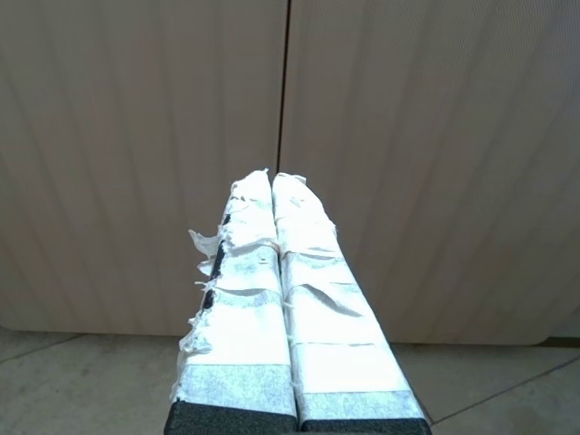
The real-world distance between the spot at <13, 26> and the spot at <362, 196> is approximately 36.2 cm.
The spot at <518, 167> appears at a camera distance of 51.1 cm.
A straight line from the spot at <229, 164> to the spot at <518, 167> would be 28.3 cm long.
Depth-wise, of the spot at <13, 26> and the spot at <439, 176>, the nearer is the spot at <13, 26>.
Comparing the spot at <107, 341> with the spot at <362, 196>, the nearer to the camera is the spot at <362, 196>.
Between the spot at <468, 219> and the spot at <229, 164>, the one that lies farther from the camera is the spot at <468, 219>.
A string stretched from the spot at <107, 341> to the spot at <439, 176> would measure 59.5 cm.
